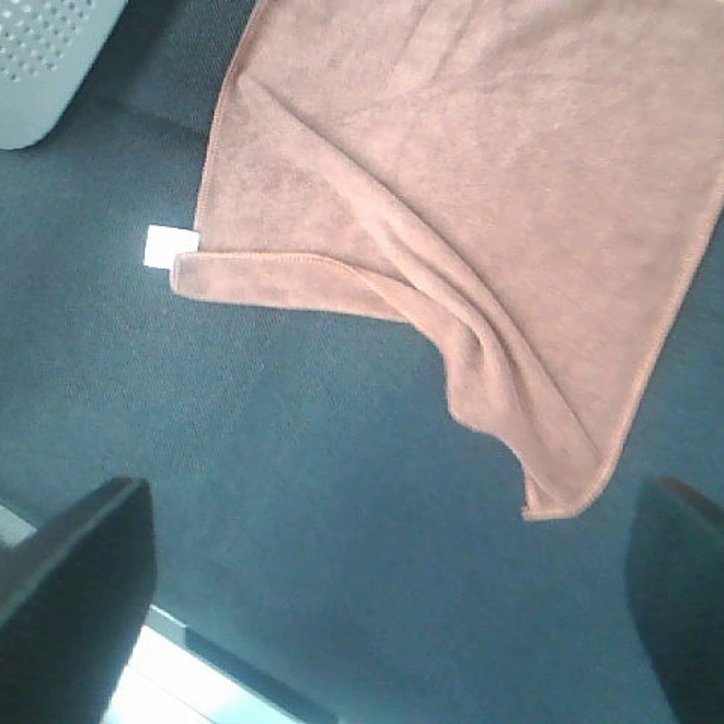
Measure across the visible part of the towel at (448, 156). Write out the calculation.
Real span ≈ 33.6 cm
Endpoints: (234, 59), (695, 269)
Span in the image = sqrt((695 - 234)^2 + (269 - 59)^2) = 507 px
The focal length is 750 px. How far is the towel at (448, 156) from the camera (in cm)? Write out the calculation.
Depth = focal length * real span / span in the image = 750 * 33.6 / 507 = 49.7 cm
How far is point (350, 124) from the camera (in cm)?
49.9
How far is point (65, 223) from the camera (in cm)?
54.2
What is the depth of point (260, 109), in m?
0.518
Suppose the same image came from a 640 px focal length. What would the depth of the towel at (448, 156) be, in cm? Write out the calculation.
Depth = focal length * real span / span in the image = 640 * 33.6 / 507 = 42.4 cm
